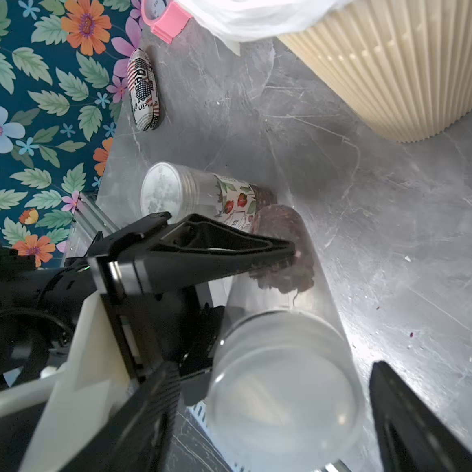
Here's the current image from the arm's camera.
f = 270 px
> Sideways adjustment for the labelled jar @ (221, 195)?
1.9 inches to the left
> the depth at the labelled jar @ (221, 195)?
11.4 inches
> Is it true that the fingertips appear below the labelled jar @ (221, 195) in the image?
yes
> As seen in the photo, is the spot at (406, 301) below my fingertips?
no
